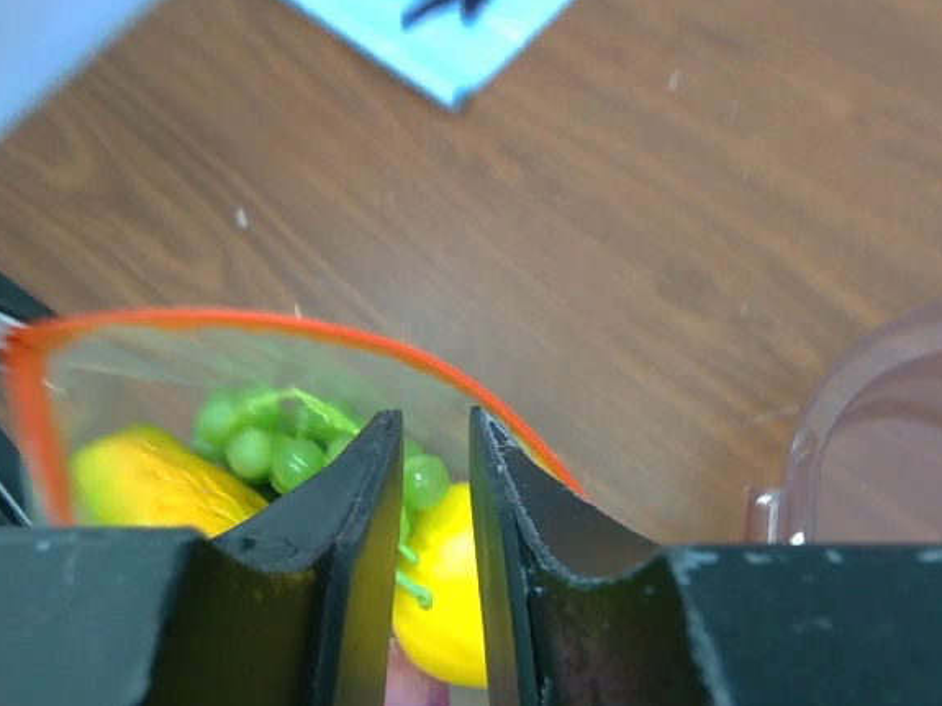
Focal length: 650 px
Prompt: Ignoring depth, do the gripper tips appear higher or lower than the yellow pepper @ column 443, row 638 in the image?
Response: higher

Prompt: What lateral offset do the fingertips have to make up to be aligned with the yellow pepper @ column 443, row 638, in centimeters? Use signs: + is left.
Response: -0.3

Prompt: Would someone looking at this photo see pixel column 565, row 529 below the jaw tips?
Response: yes

